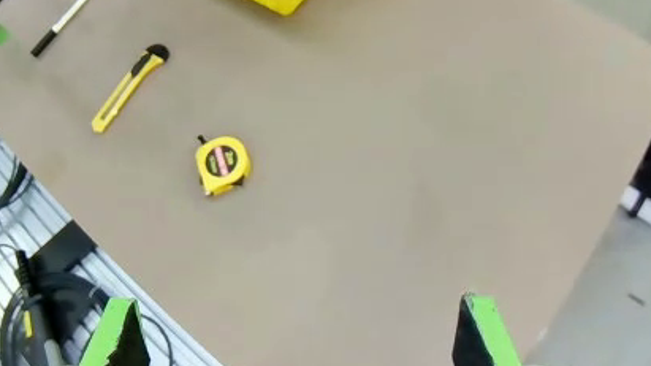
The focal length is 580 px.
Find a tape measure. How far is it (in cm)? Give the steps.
Location: (222, 157)
Edge pixels: (224, 137), (224, 192)
Apparent size = 192 - 137 = 55 px
Physical size: about 6.4 cm
Distance = focal length * physical size / apparent size = 580 * 6.4 / 55 = 67.5 cm
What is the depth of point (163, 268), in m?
0.63
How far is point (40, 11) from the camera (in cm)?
86.0
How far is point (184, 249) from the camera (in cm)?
63.3
